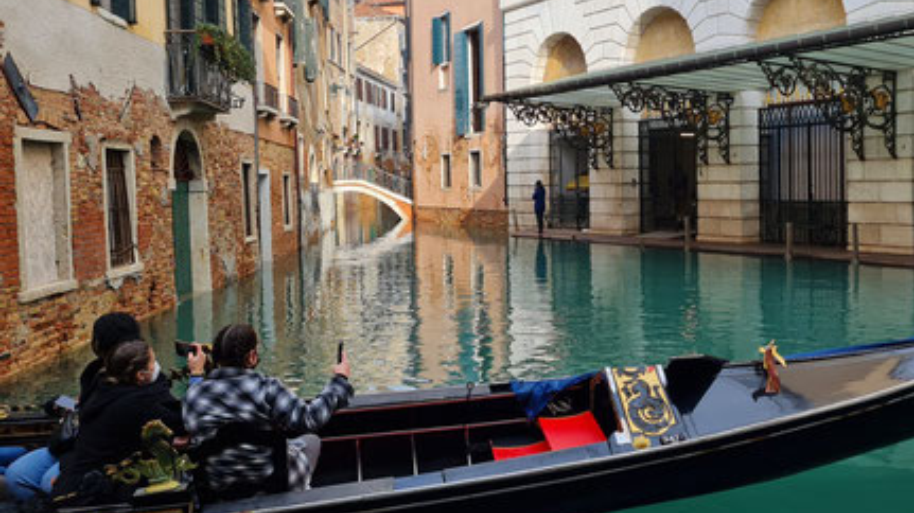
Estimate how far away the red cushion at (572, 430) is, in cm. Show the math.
Endpoints: (542, 434), (600, 426)
True span ~ 32.0 cm
Span in the image = sqrt((600 - 542)**2 + (434 - 426)**2) = 59 px
Focal length ~ 920 px
Depth = focal length * true span / span in the image = 920 * 32.0 / 59 = 499.0 cm
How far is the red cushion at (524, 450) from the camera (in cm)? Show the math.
Endpoints: (492, 454), (550, 448)
True span ~ 31.8 cm
Span in the image = sqrt((550 - 492)**2 + (454 - 448)**2) = 58 px
Depth = focal length * true span / span in the image = 920 * 31.8 / 58 = 504.4 cm
